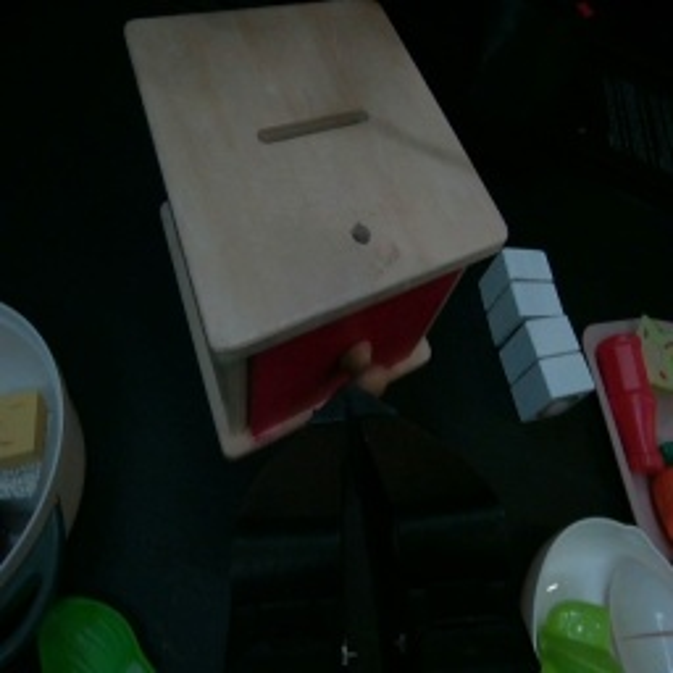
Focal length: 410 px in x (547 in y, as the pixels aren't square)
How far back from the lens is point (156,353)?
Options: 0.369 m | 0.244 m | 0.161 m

0.244 m

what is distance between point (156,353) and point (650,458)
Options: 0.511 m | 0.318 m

0.318 m

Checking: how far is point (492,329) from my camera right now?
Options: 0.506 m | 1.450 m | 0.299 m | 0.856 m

0.299 m

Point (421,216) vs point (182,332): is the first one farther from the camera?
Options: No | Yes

No

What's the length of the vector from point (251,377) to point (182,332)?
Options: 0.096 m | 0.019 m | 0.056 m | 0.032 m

0.096 m

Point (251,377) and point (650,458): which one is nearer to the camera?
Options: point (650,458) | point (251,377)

point (251,377)

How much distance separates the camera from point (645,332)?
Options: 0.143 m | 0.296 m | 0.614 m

0.296 m

